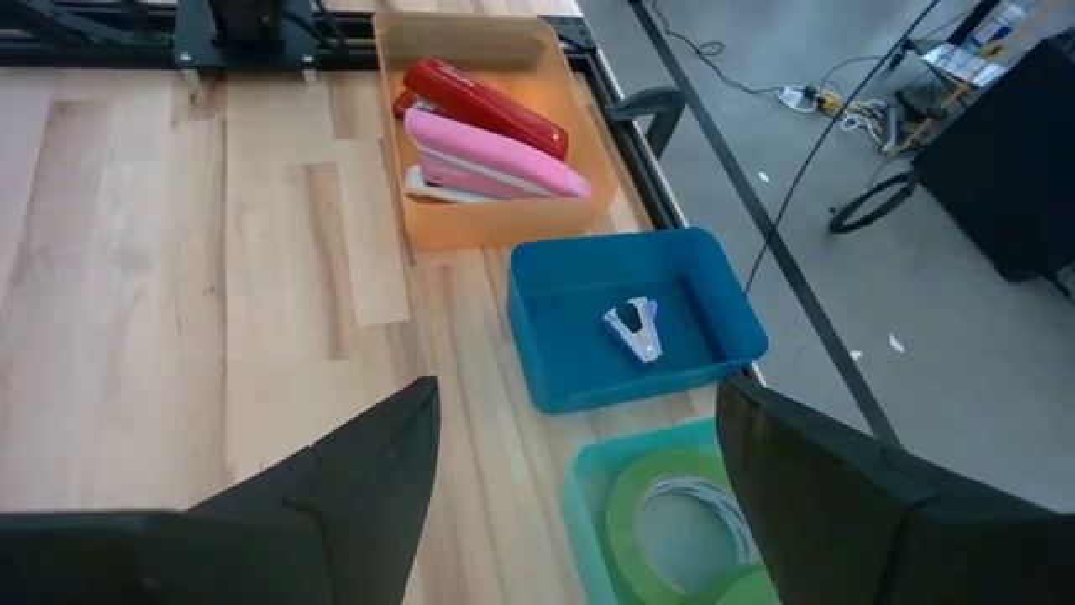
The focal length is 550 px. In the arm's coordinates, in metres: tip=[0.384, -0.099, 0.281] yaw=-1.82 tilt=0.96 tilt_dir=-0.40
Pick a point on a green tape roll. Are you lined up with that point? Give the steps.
Green tape roll: at (674, 515)
Where the gripper would land, going straight down: (456, 580)
Offset right in the image ~ 0.154 m
Offset up in the image ~ 0.046 m
Image right, in the arm's axes = (cos(yaw), sin(yaw)) = (cos(-1.82), sin(-1.82)) = (-0.247, -0.969)
Image up, in the arm's axes = (-sin(yaw), cos(yaw)) = (0.969, -0.247)
Move = offset right * image right + offset up * image up = 0.154 * (-0.247, -0.969) + 0.046 * (0.969, -0.247) = (0.007, -0.161) m
Goal = tip + move = (0.384, -0.099) + (0.007, -0.161) = (0.391, -0.260) m
Distance to move = sqrt(0.007**2 + (-0.161)**2) = 0.161 m
Lined up (within 0.02 m)? 0.161 >= 0.02, so no
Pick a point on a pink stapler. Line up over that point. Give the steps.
Pink stapler: at (503, 160)
Where the gripper would land, going straight down: (456, 580)
Offset right in the image ~ 0.007 m
Offset up in the image ~ 0.313 m
Image right, in the arm's axes = (cos(yaw), sin(yaw)) = (cos(-1.82), sin(-1.82)) = (-0.247, -0.969)
Image up, in the arm's axes = (-sin(yaw), cos(yaw)) = (0.969, -0.247)
Move = offset right * image right + offset up * image up = 0.007 * (-0.247, -0.969) + 0.313 * (0.969, -0.247) = (0.302, -0.084) m
Goal = tip + move = (0.384, -0.099) + (0.302, -0.084) = (0.686, -0.183) m
Distance to move = sqrt(0.302**2 + (-0.084)**2) = 0.313 m
Lined up to begin with (within 0.02 m)? 0.313 >= 0.02, so no
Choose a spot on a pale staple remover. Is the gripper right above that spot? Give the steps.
Pale staple remover: at (635, 330)
Where the gripper would land, going straight down: (456, 580)
Offset right in the image ~ 0.137 m
Offset up in the image ~ 0.198 m
Image right, in the arm's axes = (cos(yaw), sin(yaw)) = (cos(-1.82), sin(-1.82)) = (-0.247, -0.969)
Image up, in the arm's axes = (-sin(yaw), cos(yaw)) = (0.969, -0.247)
Move = offset right * image right + offset up * image up = 0.137 * (-0.247, -0.969) + 0.198 * (0.969, -0.247) = (0.158, -0.182) m
Goal = tip + move = (0.384, -0.099) + (0.158, -0.182) = (0.542, -0.281) m
Distance to move = sqrt(0.158**2 + (-0.182)**2) = 0.241 m
Lined up (within 0.02 m)? 0.241 >= 0.02, so no
